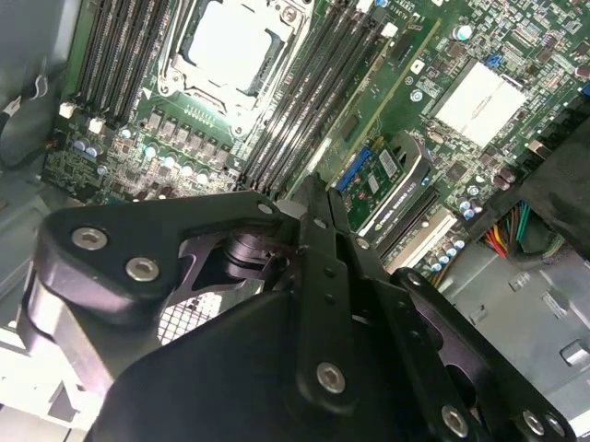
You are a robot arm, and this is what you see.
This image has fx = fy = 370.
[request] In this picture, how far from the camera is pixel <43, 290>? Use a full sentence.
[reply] The camera sees pixel <43, 290> at a depth of 7.1 cm.
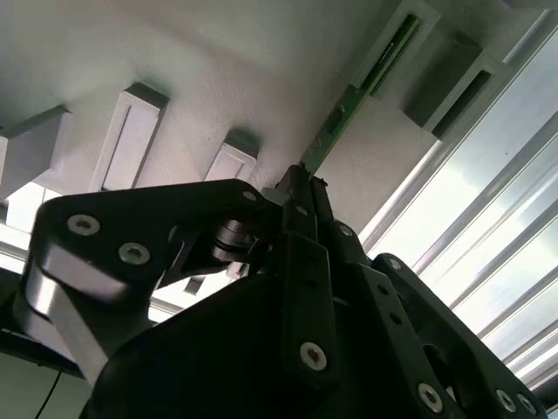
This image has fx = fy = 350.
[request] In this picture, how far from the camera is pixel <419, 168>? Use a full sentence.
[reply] The camera sees pixel <419, 168> at a depth of 18.2 cm.
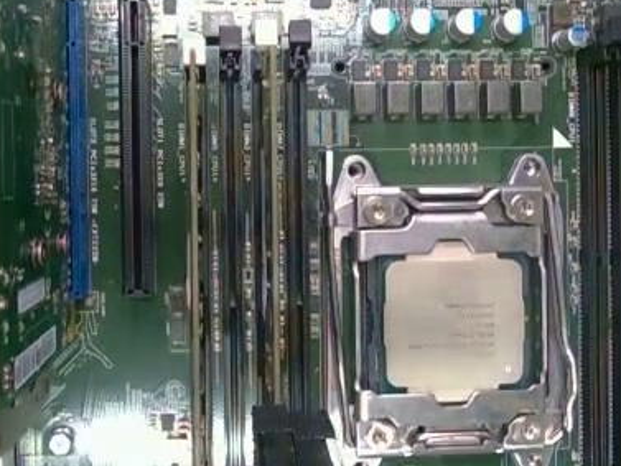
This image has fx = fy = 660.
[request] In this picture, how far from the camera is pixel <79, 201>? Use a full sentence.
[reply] The camera sees pixel <79, 201> at a depth of 19.2 cm.
